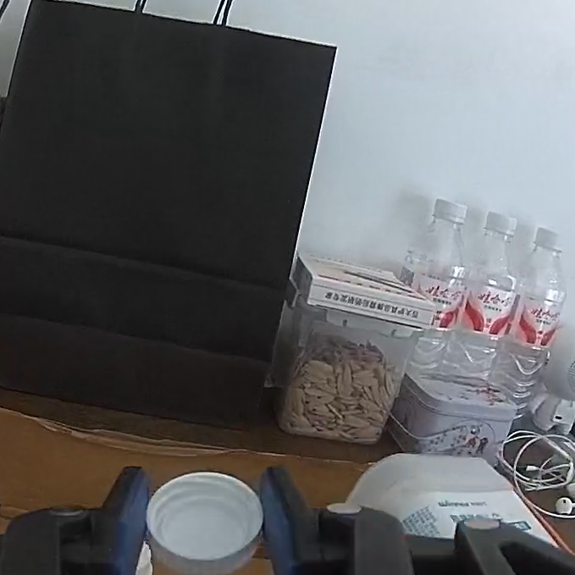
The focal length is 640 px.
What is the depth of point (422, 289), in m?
0.583
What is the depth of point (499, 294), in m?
0.593
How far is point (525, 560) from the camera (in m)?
0.083
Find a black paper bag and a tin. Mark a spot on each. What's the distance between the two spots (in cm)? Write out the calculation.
Black paper bag: pixel (152, 203), depth ≈ 49.3 cm
Tin: pixel (452, 419), depth ≈ 52.9 cm
Offset in the image plane ≈ 31.7 cm
Depth offset = 52.9 - 49.3 = 3.6 cm
Distance = √(offset in the image plane² + depth offset²) = √(31.7² + 3.6²) = 31.9 cm
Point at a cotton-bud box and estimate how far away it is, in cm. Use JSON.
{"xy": [448, 500], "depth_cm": 17.6}
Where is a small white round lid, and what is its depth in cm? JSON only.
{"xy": [204, 525], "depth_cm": 12.6}
